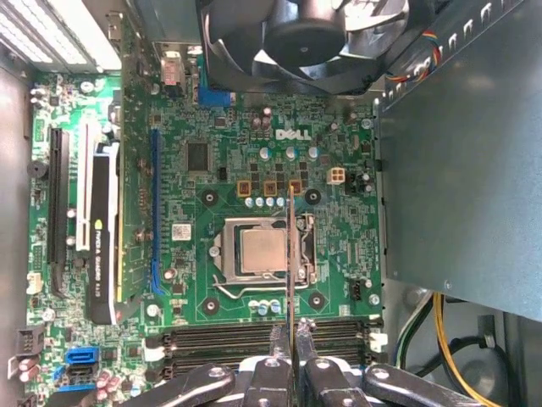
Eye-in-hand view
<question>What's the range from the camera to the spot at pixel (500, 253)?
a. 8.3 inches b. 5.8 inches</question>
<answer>b</answer>
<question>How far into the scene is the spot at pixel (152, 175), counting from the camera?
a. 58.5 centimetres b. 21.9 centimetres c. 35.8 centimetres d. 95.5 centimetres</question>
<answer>b</answer>
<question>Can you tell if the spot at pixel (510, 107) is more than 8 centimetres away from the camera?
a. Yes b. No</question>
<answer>a</answer>
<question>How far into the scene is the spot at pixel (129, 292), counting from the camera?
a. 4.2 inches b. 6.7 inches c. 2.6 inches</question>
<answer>b</answer>
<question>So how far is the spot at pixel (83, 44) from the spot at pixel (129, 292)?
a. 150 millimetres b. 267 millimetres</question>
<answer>a</answer>
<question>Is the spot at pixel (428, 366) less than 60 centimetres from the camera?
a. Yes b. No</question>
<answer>a</answer>
